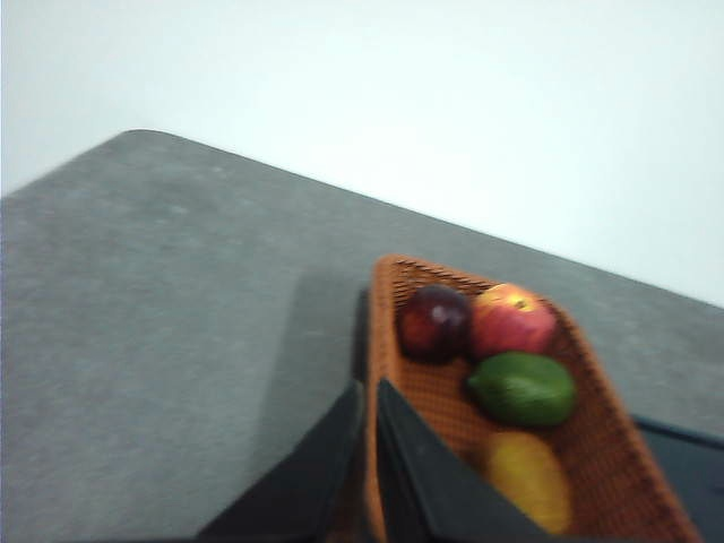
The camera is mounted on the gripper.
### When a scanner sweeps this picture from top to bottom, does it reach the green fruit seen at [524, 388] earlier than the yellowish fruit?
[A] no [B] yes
B

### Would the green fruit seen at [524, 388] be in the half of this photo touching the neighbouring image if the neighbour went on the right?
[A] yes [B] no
A

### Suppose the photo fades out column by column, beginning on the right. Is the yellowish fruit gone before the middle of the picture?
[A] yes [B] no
A

